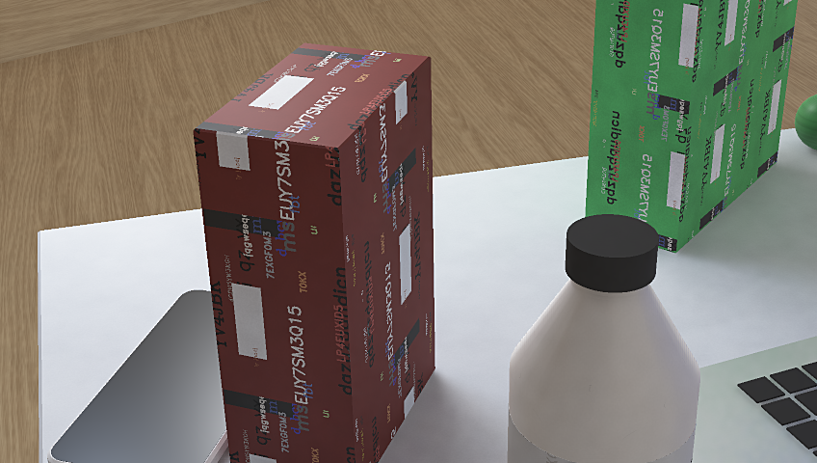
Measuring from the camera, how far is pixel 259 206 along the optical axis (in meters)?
0.503

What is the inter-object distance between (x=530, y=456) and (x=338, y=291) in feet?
0.389

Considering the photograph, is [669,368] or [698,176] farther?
[698,176]

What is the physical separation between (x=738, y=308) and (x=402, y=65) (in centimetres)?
25.8

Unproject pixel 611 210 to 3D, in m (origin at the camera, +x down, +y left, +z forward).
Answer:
(-0.013, -0.124, 0.762)

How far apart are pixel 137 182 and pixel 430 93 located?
198.5 cm

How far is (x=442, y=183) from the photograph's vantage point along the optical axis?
2.745 ft

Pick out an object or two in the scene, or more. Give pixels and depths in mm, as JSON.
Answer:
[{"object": "bottle", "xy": [604, 360], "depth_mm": 406}]

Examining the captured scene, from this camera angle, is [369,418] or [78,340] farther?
[78,340]

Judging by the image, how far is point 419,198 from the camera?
578mm

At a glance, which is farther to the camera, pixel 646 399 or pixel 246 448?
pixel 246 448

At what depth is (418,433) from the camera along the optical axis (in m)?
0.598

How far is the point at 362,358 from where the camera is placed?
53.7 centimetres

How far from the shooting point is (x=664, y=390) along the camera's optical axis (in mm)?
410

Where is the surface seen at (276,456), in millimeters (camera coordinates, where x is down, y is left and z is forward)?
(102, 59, 563)

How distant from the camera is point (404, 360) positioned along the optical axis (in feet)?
1.944

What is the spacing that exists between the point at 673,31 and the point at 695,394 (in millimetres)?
319

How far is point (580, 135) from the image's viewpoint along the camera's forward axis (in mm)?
2633
